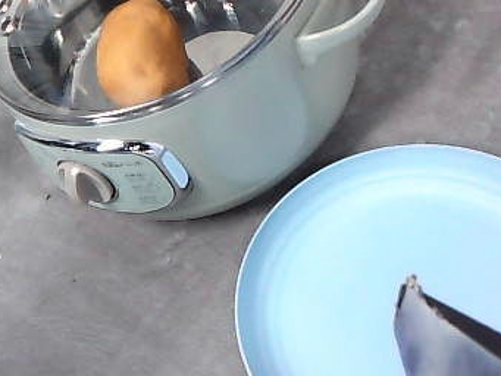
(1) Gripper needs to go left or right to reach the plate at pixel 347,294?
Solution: right
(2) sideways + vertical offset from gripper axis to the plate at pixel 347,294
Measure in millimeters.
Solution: right by 110 millimeters, then down by 141 millimeters
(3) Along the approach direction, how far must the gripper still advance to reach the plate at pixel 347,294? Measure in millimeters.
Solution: 233 millimeters
